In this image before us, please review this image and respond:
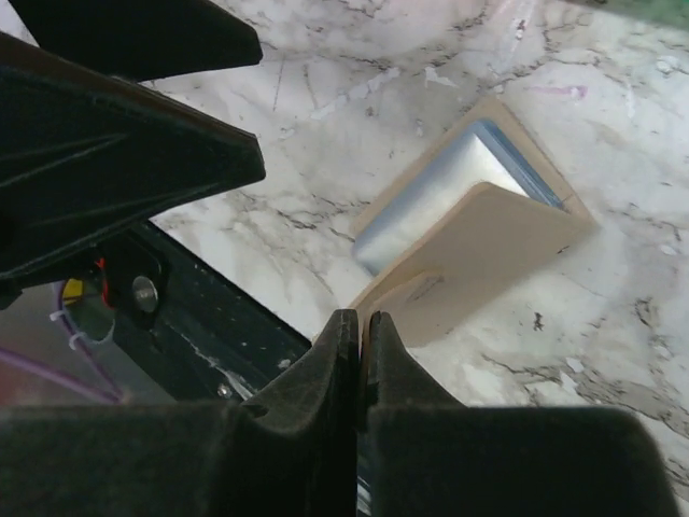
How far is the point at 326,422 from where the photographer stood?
6.5cm

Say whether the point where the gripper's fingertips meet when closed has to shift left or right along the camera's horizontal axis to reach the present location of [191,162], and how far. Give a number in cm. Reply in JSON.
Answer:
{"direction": "left", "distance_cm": 4.9}

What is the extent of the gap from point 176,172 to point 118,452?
110 millimetres

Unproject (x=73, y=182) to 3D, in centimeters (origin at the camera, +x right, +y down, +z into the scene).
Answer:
(-7.0, -2.0, 12.7)

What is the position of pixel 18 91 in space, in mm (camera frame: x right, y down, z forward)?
(-71, -36, 107)

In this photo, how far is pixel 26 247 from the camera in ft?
0.43

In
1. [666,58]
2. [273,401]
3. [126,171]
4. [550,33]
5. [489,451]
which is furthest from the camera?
[550,33]

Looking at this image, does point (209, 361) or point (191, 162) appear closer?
point (191, 162)

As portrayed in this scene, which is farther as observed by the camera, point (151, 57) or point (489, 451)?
point (151, 57)

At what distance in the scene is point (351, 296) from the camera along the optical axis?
0.28 m

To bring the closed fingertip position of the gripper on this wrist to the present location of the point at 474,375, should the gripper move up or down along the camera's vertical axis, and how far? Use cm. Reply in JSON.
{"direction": "down", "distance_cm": 4.3}

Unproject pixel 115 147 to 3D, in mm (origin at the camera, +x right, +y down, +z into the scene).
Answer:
(-57, -28, 122)

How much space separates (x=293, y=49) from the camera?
10.53 inches

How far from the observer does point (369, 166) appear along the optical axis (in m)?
0.26

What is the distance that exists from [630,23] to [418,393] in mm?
182

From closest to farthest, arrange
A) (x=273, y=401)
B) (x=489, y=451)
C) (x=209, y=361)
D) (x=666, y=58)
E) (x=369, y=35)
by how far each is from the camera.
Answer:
1. (x=489, y=451)
2. (x=273, y=401)
3. (x=666, y=58)
4. (x=369, y=35)
5. (x=209, y=361)

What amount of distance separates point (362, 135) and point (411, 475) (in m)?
0.24

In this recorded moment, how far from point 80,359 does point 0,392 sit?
0.22 meters

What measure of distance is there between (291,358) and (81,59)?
20.7 centimetres

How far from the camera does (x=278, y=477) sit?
0.155ft

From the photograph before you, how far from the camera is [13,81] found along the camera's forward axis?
0.343 ft

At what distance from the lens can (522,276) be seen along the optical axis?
0.22 metres

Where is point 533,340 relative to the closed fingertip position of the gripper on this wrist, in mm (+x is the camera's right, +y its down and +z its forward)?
(86, 21, 74)

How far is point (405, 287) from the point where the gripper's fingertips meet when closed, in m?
0.03

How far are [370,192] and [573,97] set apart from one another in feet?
0.36

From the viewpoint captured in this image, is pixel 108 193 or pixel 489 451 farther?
pixel 108 193

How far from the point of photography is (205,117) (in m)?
0.13
